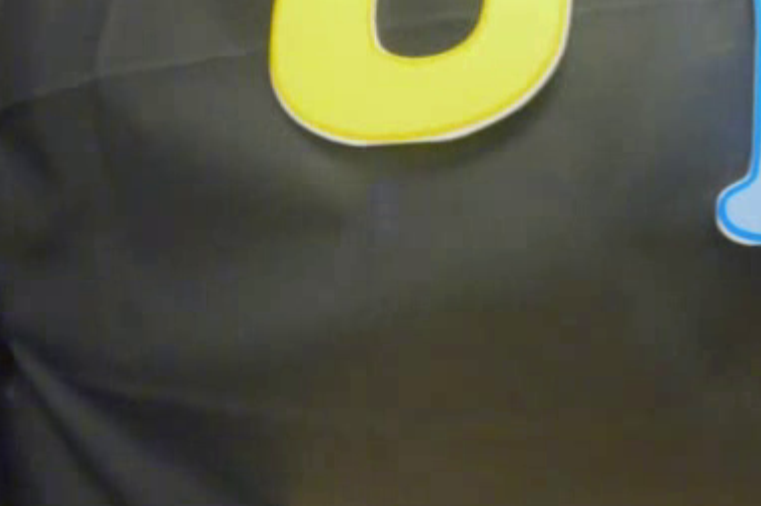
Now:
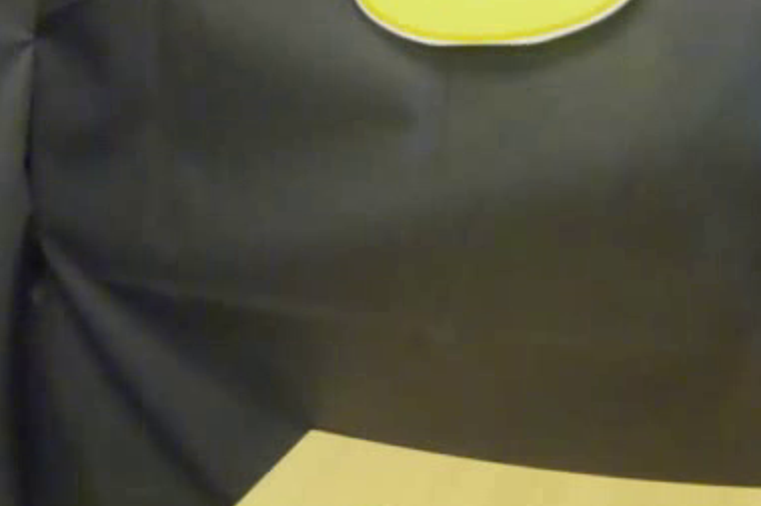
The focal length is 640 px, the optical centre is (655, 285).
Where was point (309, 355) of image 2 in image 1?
[269, 450]
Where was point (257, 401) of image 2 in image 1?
[227, 493]
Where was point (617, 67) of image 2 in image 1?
[538, 152]
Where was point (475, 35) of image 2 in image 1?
[396, 132]
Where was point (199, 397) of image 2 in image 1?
[172, 490]
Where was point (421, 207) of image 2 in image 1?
[360, 302]
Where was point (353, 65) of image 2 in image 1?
[284, 166]
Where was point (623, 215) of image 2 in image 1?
[555, 300]
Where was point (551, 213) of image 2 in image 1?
[485, 302]
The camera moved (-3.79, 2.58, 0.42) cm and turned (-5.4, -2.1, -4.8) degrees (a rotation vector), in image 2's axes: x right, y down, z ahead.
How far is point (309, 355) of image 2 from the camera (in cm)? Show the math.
Same point in image 1: (269, 450)
Lens distortion: too large to triangulate
Depth by eye ≈ 61.0 cm
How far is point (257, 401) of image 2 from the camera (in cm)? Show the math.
Same point in image 1: (227, 493)
Lens distortion: too large to triangulate
Depth by eye ≈ 63.5 cm
